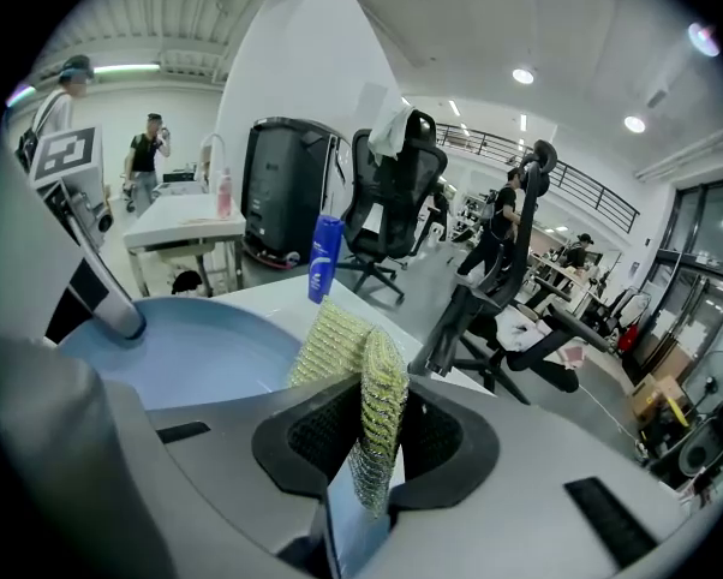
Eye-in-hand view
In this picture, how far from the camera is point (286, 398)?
7 cm
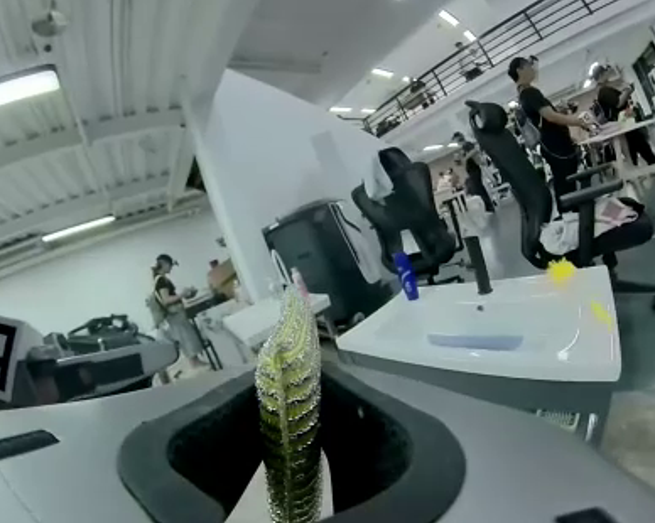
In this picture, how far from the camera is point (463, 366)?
51 cm
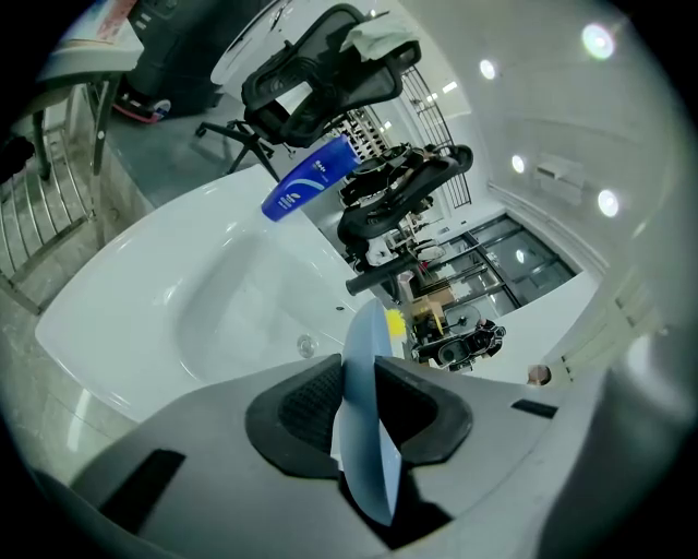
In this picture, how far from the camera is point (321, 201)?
190 cm
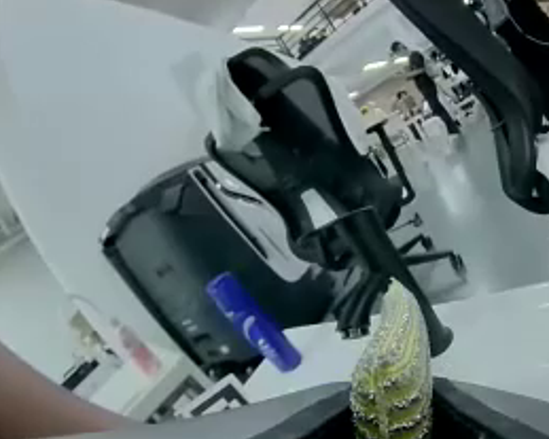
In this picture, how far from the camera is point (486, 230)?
137 cm
